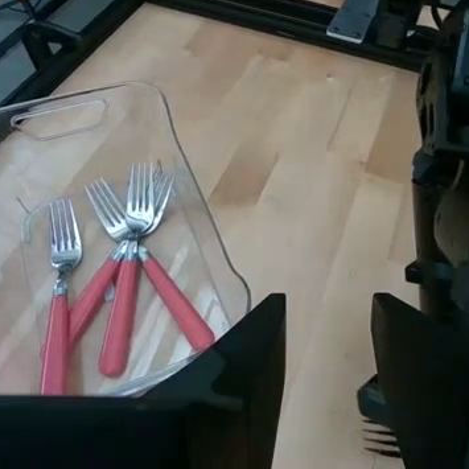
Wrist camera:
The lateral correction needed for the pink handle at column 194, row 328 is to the left.
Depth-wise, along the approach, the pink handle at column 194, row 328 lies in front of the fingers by 20.8cm.
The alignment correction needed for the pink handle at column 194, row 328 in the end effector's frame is 8.8cm left and 13.7cm down.
